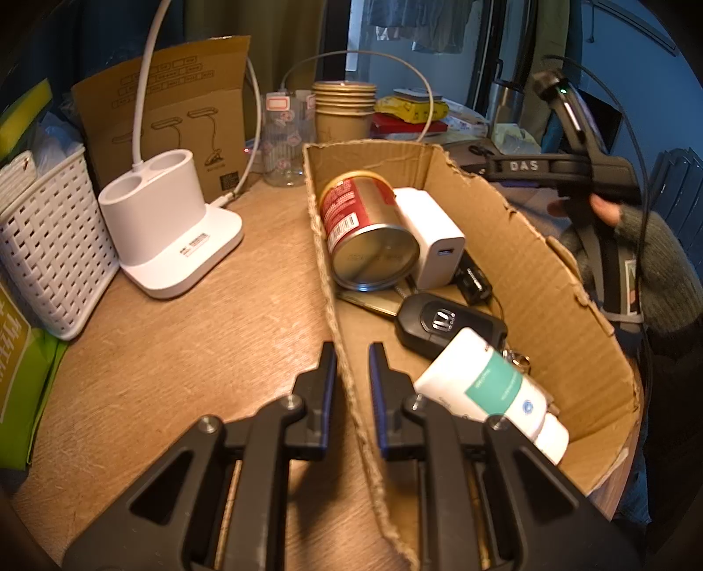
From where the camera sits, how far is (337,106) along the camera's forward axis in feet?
0.775

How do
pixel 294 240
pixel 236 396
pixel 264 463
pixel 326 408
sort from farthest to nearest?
pixel 294 240 > pixel 236 396 > pixel 326 408 > pixel 264 463

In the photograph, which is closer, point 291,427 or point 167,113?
point 291,427

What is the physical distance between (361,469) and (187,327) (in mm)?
133

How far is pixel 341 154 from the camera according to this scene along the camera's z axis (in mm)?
212

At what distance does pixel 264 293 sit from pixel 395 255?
0.292 feet

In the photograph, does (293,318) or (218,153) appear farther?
(218,153)

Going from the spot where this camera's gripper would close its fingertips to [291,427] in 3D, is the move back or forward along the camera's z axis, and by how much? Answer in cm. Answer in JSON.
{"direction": "back", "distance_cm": 6.0}

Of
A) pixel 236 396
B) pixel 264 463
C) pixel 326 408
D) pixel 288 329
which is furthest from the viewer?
pixel 288 329

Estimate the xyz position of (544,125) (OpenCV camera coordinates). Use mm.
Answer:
(819, -661, 752)

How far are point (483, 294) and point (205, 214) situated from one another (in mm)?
237

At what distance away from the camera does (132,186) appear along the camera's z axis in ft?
0.492

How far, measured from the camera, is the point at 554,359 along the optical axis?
11.6cm

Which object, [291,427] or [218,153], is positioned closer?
[291,427]

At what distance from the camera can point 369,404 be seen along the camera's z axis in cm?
12.8

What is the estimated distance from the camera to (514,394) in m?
0.082

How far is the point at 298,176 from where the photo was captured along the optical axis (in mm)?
270

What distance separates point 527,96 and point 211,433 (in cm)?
134.8

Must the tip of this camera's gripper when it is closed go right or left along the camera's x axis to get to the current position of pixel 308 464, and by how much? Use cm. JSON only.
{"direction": "left", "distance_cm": 1.9}

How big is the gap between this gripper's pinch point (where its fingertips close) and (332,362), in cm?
2.6

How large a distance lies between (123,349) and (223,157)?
19.9cm

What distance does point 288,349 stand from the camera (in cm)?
14.8

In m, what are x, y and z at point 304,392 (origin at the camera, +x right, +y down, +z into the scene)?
(-0.015, 0.037, 0.087)

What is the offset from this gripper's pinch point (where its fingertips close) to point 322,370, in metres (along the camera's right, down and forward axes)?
(-0.010, -0.002, -0.031)

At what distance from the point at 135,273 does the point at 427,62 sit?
2515 millimetres

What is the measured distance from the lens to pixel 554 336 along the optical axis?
11.7cm

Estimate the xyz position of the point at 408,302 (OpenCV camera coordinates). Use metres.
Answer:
(0.035, 0.011, 0.153)
